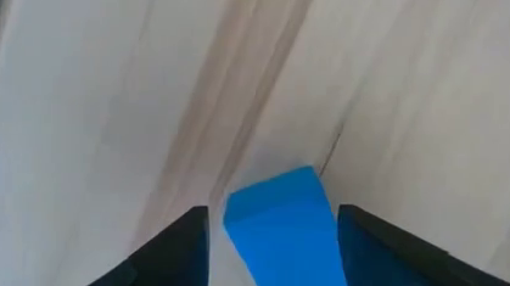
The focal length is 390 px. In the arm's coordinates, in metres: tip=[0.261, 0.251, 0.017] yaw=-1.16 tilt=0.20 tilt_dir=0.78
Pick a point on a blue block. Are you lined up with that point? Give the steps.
Blue block: pixel (291, 248)
Spot straight below the gripper: (272, 222)
Offset right in the image ≈ 0.006 m
Offset up in the image ≈ -0.008 m
Image right, in the arm's axes = (cos(yaw), sin(yaw)) = (cos(-1.16), sin(-1.16)) = (0.399, -0.917)
Image up, in the arm's axes = (-sin(yaw), cos(yaw)) = (0.917, 0.399)
Move = offset right × image right + offset up × image up = 0.006 × (0.399, -0.917) + (-0.008) × (0.917, 0.399) = (-0.005, -0.009) m
Goal = tip + move = (0.261, 0.251) + (-0.005, -0.009) = (0.256, 0.242) m
Length of the move = √((-0.005)² + (-0.009)²) = 0.010 m
Lined up (within 0.02 m)? 0.010 < 0.02, so yes
